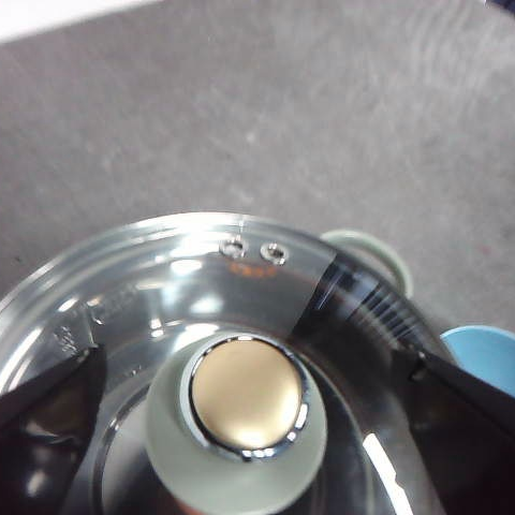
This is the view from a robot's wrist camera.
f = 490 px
What tool-frame translation puts the tip on the knob? Measure in inches. Leave out the unit. Positive means right and down and forward. (0.0, 1.4, 1.2)
